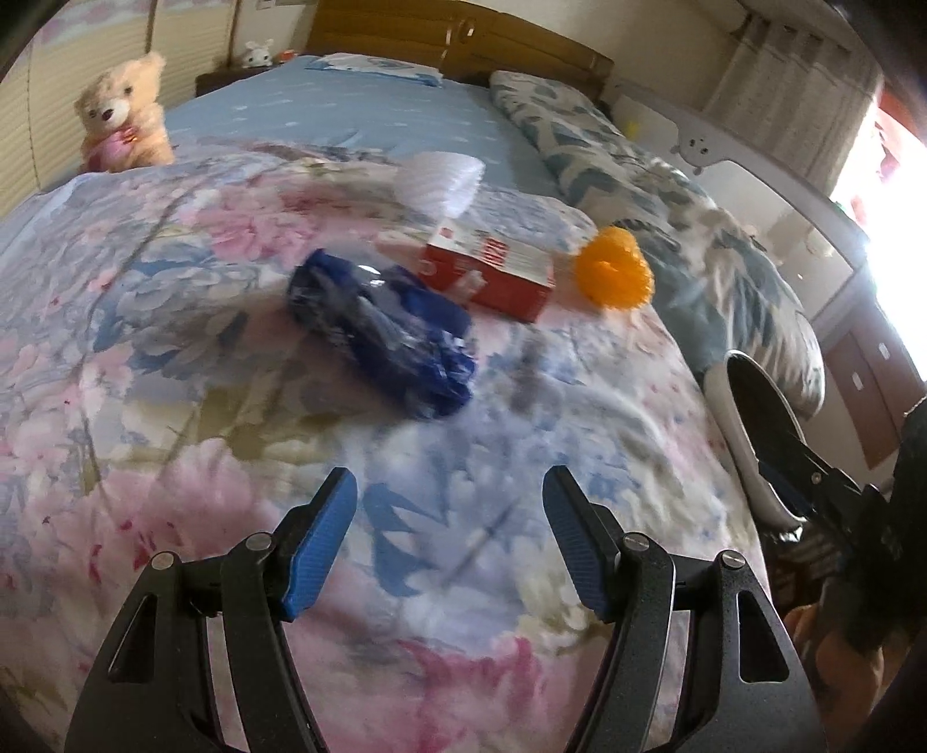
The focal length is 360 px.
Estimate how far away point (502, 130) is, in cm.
94.4
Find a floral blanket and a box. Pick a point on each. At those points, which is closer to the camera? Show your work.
Floral blanket: at (168, 409), depth: about 13.3 cm
Box: at (510, 276), depth: about 21.3 cm
Depths: 13.3 < 21.3
Closer: floral blanket
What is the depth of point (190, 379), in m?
0.14
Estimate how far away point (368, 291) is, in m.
0.15
